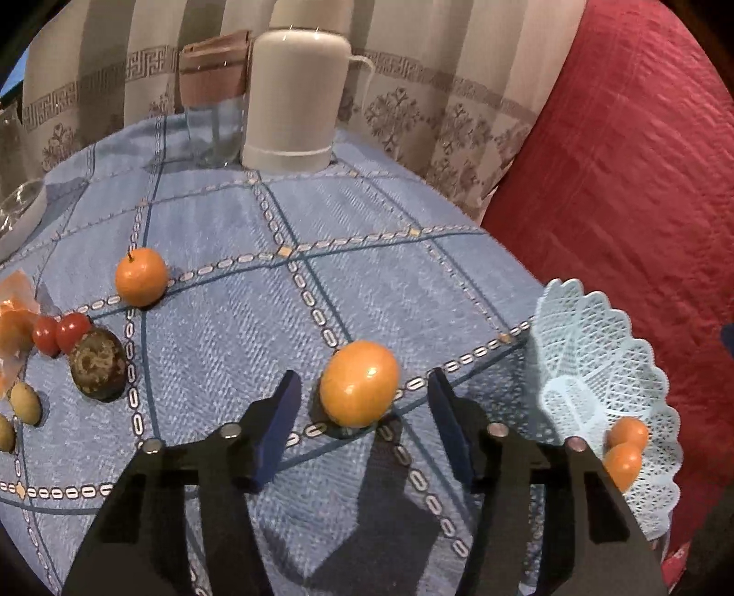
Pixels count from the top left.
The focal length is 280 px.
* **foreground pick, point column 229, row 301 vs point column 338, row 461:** point column 338, row 461
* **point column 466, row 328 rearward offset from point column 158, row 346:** 2.5 in
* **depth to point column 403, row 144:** 26.3 in
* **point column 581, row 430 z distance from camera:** 6.0 in
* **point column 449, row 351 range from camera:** 7.2 in
